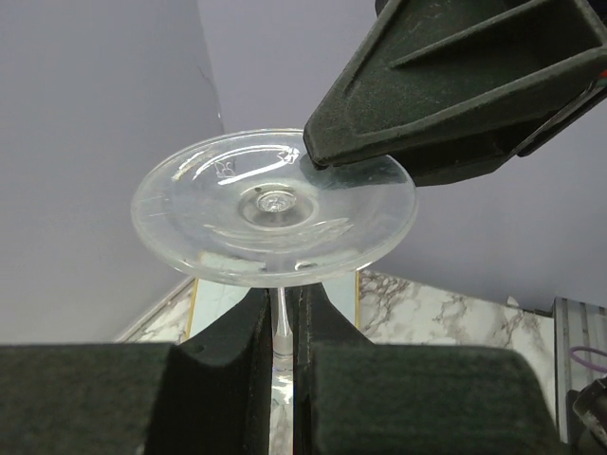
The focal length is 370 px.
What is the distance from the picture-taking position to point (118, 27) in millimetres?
600

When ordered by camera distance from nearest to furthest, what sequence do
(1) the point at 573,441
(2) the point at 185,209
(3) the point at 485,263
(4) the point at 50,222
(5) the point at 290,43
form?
1. (2) the point at 185,209
2. (1) the point at 573,441
3. (4) the point at 50,222
4. (5) the point at 290,43
5. (3) the point at 485,263

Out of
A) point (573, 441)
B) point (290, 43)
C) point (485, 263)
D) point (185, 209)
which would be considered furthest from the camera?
point (485, 263)

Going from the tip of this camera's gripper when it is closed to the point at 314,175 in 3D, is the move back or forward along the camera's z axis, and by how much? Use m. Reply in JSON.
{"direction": "back", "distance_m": 0.035}

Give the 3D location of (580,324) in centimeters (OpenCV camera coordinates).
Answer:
(49.4, 16.6, 66.2)

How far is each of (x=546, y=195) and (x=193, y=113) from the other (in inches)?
27.30

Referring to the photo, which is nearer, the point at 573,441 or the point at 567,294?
the point at 573,441

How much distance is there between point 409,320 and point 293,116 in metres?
0.472

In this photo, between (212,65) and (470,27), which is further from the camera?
(212,65)

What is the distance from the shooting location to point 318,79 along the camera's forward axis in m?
0.706

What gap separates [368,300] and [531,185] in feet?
1.189

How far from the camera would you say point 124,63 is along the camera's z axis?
623 millimetres

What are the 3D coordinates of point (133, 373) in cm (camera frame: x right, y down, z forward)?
(-1.5, 1.2, 3.2)

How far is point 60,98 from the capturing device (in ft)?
1.788

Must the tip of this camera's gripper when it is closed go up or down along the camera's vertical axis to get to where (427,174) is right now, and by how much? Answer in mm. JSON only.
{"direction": "up", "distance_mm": 38}

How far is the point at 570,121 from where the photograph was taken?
0.420 feet

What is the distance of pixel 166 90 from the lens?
71.1cm

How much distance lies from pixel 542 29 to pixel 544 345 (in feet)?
2.239

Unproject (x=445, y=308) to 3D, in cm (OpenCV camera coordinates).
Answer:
(27.1, 14.9, 72.5)

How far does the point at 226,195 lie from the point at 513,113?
84mm

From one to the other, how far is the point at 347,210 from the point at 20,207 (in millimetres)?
602

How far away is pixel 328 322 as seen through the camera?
0.091 metres

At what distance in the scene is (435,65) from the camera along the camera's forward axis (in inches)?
4.09

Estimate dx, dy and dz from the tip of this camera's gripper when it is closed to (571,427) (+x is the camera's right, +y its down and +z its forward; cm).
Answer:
(36.7, 24.8, 35.2)

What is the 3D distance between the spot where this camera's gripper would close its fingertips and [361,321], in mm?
594

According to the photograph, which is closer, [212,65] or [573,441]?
[573,441]

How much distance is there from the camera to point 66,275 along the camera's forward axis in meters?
0.613
